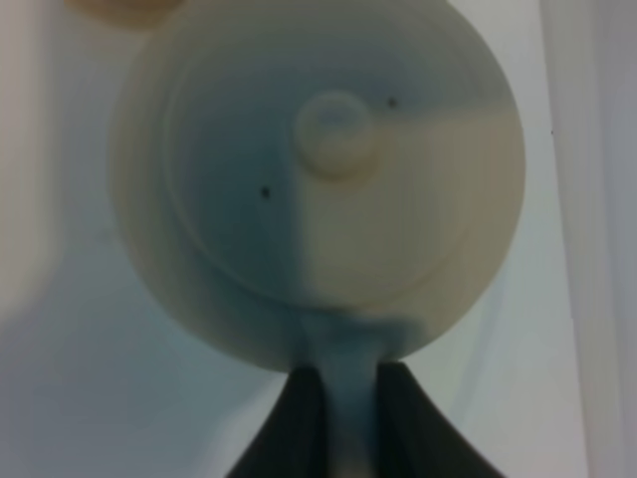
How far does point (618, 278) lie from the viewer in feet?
1.130

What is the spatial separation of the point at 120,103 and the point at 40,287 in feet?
0.184

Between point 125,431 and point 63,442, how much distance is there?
0.065 ft

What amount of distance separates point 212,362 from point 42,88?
103 millimetres

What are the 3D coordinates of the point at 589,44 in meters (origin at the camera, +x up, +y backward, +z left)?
(0.095, -0.298, -0.131)

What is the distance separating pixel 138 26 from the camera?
0.574 ft

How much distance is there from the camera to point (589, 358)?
349 millimetres

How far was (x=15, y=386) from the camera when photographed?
0.551ft

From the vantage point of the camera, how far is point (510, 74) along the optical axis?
26.5 cm

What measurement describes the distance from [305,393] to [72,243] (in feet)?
0.331

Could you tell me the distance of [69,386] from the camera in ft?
0.585

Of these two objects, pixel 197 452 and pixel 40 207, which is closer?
pixel 40 207

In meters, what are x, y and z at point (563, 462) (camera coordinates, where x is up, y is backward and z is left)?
(-0.127, -0.348, -0.138)

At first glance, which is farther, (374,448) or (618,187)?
(618,187)

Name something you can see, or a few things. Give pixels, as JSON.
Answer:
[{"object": "knob", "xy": [337, 132]}, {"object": "brown teapot", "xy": [230, 199]}, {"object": "loop handle", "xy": [343, 344]}]

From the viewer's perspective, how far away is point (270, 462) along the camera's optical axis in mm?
83

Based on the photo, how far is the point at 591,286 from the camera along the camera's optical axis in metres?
0.337

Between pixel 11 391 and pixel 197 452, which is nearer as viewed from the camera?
pixel 11 391
